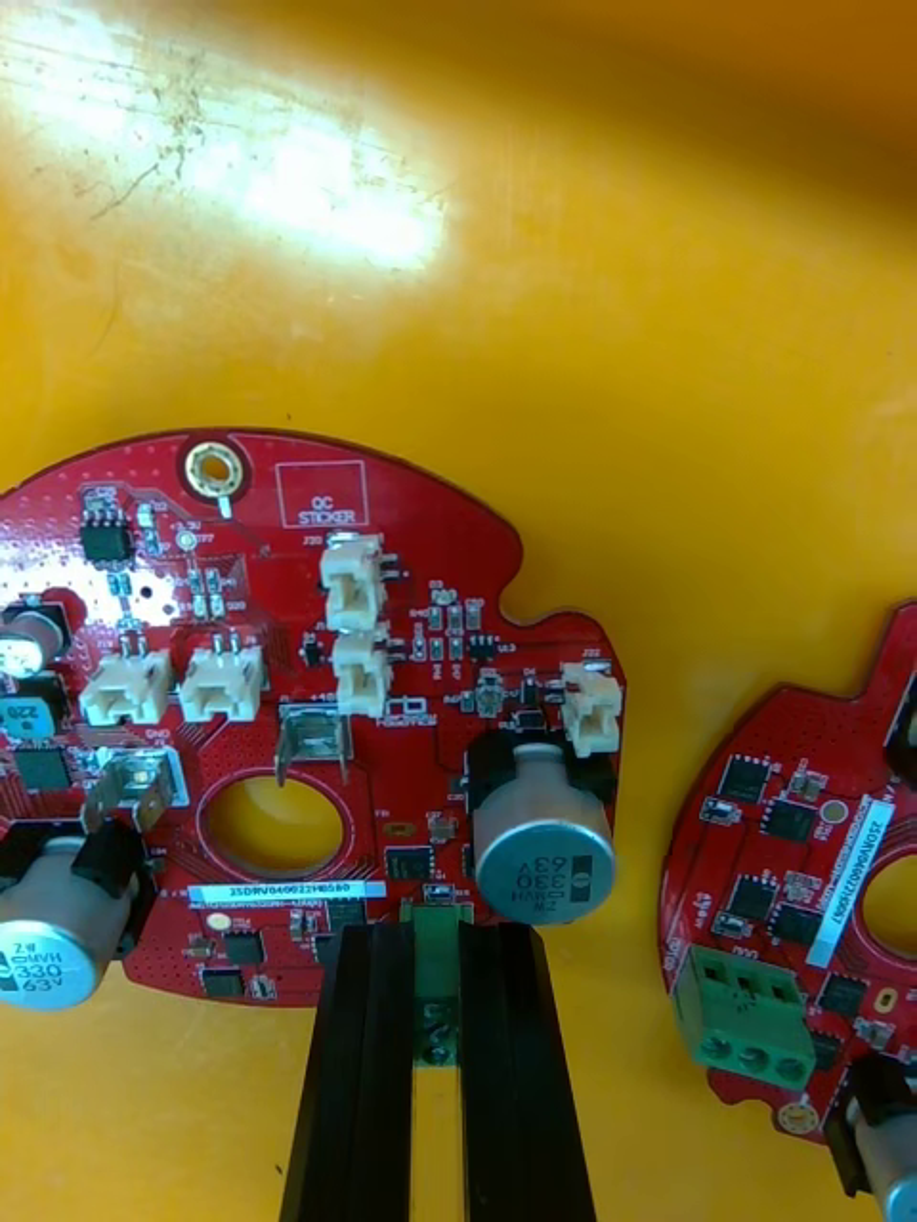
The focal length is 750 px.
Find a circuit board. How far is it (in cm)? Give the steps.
Position in the image: (782, 846)
Edges: (665, 872), (879, 872)
Span in pixels = 879 - 665 = 214 px
Physical span ≈ 2.9 cm
Depth = focal length × physical span / span in pixels = 750 × 2.9 / 214 = 10.2 cm
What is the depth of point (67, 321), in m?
0.088
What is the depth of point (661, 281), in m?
0.086
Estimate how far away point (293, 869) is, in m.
0.107
